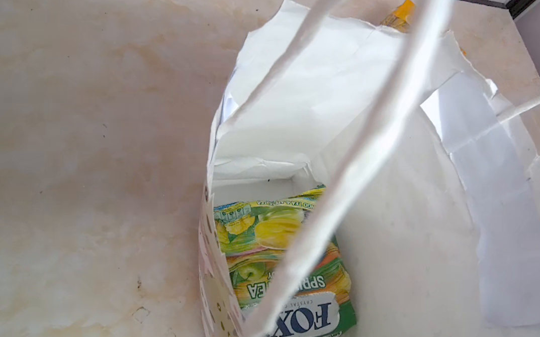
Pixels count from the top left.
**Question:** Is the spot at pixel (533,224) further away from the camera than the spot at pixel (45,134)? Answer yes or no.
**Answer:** No

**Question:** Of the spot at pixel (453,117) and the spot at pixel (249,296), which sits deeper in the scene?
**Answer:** The spot at pixel (249,296)

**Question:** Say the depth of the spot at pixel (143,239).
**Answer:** 35.9 cm

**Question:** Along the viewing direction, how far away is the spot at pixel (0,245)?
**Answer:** 32.4 cm

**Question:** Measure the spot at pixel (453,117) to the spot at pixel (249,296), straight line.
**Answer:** 20.5 cm

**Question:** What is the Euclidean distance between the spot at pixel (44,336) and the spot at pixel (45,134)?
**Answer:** 18.7 cm

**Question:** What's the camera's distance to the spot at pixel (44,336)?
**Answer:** 30.7 cm

